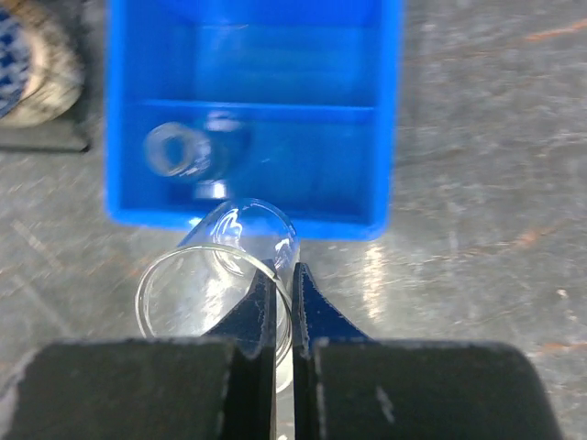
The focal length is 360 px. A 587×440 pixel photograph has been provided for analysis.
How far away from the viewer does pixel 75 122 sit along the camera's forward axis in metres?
0.34

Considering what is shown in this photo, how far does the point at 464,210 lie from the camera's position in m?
0.31

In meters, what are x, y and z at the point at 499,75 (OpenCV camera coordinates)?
(0.176, -0.123, 0.301)

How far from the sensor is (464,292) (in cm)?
31.7

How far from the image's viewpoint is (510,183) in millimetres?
306

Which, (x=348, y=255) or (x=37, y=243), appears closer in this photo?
(x=348, y=255)

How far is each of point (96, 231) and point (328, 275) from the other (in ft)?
0.75

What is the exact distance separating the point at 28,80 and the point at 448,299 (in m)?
0.40

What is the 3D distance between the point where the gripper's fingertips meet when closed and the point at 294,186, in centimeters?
18.0

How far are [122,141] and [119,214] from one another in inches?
2.03

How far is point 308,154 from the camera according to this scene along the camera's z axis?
0.32 m

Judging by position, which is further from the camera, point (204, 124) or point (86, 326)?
point (86, 326)

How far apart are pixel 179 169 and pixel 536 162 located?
0.29 meters

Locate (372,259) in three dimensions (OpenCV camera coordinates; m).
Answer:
(0.073, 0.035, 0.323)

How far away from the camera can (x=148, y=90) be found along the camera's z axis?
280 mm

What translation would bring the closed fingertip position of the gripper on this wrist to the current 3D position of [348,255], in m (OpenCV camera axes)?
(0.054, 0.010, 0.176)

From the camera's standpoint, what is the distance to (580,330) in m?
0.31

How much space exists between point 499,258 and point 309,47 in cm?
24.8

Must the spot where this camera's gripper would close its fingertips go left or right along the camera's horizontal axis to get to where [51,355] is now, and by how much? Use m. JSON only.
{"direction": "left", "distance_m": 0.021}

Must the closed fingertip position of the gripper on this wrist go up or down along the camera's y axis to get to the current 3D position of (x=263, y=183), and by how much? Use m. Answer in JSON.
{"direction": "up", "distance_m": 0.054}

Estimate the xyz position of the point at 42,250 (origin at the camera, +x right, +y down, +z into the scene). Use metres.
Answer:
(-0.250, 0.030, 0.356)

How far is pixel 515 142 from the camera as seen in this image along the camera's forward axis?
0.30 m

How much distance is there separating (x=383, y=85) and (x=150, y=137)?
0.527 ft

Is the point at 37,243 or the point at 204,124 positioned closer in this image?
the point at 204,124

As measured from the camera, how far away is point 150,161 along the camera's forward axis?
0.820 feet
